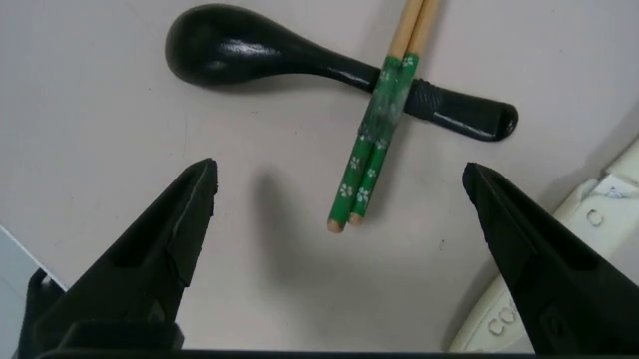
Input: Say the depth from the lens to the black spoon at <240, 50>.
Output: approximately 14.2 cm
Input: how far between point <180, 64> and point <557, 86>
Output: approximately 17.7 cm
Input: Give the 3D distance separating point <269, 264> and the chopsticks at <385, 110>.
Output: approximately 9.0 cm
